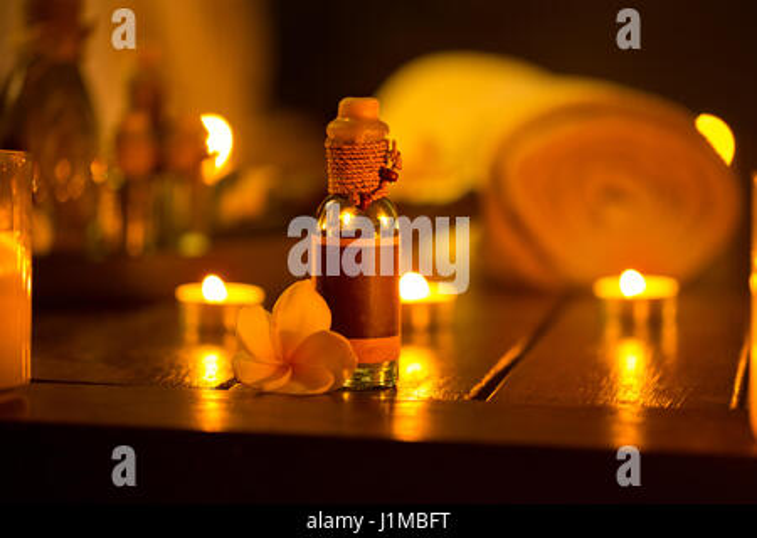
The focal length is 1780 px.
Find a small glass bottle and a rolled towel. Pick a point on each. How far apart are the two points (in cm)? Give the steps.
Small glass bottle: pixel (360, 242), depth ≈ 66.2 cm
Rolled towel: pixel (574, 172), depth ≈ 104.3 cm
Gap in the image plane ≈ 13.0 cm
Depth gap = 104.3 − 66.2 = 38.1 cm
Straight-line distance = √(gap in the image plane² + depth gap²) = √(13.0² + 38.1²) = 40.3 cm
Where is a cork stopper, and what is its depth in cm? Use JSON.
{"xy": [357, 123], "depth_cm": 66.4}
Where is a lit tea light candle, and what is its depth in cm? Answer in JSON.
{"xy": [214, 303], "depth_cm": 84.9}
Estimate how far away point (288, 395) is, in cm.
66.0
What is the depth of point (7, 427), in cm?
61.8
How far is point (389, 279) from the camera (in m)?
0.67
